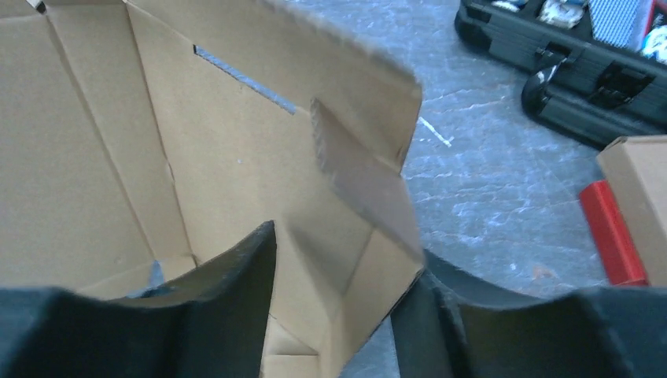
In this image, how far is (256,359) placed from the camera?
0.105 meters

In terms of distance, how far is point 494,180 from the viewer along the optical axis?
0.309m

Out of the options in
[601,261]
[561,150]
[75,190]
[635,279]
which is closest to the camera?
[75,190]

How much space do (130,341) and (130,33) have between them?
0.578 feet

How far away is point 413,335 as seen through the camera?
0.089 meters

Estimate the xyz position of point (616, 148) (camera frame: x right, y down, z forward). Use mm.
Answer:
(223, -33, 264)

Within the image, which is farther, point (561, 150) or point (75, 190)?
point (561, 150)

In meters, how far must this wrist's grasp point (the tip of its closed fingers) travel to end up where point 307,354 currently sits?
0.134

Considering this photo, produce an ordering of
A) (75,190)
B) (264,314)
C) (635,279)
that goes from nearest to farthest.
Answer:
(264,314) < (75,190) < (635,279)

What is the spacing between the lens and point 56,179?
0.619ft

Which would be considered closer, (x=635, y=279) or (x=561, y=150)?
(x=635, y=279)

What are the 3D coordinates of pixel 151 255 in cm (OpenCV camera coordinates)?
(-13.6, 4.9, 25.6)

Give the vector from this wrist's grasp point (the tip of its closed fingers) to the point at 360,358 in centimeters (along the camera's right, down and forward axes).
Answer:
(2.3, 10.6, 9.8)

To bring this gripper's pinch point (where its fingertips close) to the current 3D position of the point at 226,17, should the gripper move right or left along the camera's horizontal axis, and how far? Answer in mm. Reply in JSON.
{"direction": "left", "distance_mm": 36}

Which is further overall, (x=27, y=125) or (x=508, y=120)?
(x=508, y=120)

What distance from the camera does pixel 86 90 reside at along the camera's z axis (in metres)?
0.177

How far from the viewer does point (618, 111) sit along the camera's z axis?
311mm

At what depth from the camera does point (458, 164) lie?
1.044 feet

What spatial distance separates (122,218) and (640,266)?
0.363 m

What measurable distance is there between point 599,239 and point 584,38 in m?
0.180

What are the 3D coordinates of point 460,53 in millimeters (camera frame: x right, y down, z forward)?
(147, -155, 385)

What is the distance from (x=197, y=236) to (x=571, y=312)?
9.74 inches

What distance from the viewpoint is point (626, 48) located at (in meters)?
0.298

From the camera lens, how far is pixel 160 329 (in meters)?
0.049

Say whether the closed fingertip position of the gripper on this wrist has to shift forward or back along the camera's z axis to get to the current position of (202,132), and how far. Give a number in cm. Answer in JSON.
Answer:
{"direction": "forward", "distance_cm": 2.5}

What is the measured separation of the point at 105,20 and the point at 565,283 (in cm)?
34.7

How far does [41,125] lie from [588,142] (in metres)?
0.413
